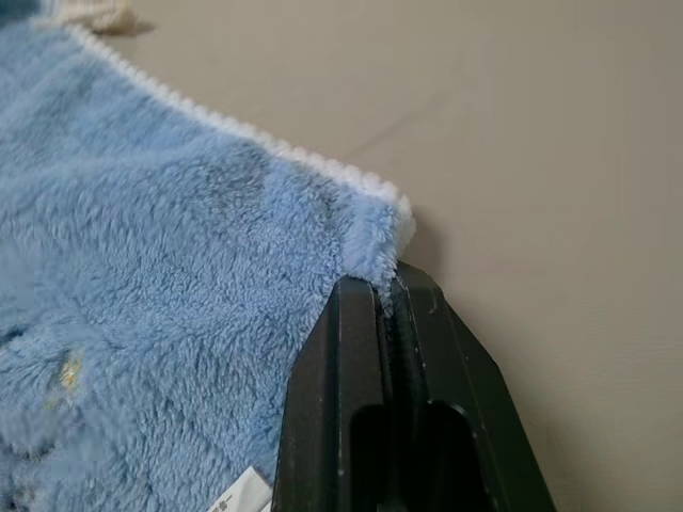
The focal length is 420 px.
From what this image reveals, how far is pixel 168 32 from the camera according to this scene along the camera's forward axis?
18.6cm

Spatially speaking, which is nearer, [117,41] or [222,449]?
[222,449]

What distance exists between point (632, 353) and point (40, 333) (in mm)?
134

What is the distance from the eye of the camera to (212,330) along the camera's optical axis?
91 mm

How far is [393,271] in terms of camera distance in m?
0.087

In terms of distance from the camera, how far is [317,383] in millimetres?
62

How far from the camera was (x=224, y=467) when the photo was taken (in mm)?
80

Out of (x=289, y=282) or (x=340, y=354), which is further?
(x=289, y=282)

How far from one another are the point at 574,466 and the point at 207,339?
3.06 inches

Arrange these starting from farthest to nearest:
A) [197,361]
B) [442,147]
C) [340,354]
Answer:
1. [442,147]
2. [197,361]
3. [340,354]

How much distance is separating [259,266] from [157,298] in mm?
25

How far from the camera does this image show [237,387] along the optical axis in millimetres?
86

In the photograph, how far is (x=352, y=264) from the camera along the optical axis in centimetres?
9.1

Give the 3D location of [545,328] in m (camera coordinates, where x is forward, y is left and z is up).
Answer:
(0.096, -0.048, -0.017)

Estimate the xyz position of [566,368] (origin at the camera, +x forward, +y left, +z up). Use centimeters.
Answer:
(9.1, -5.0, -2.5)

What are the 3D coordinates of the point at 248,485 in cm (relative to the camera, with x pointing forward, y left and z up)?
(7.8, 1.6, -4.3)

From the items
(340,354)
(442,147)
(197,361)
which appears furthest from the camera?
(442,147)

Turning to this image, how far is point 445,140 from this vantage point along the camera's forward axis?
13.3 centimetres

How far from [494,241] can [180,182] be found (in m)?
0.082

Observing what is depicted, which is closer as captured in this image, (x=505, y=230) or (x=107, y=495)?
(x=107, y=495)

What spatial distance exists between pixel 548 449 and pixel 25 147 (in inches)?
6.45

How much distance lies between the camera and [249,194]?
0.107 meters

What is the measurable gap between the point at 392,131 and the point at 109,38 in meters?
0.131
